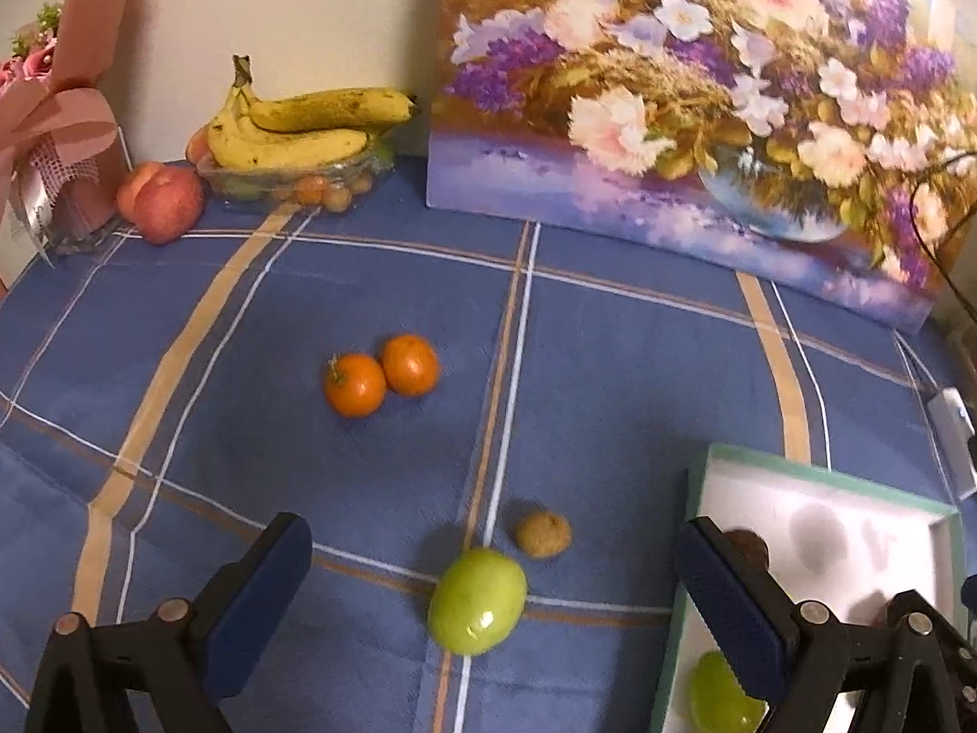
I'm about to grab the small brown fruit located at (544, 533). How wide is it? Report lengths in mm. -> 28 mm, roughly.
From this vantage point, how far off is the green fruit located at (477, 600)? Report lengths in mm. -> The green fruit located at (477, 600) sits about 166 mm away.
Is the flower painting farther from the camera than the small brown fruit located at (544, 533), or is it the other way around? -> The flower painting is farther.
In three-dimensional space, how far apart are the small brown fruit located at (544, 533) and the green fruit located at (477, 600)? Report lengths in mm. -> I get 48 mm.
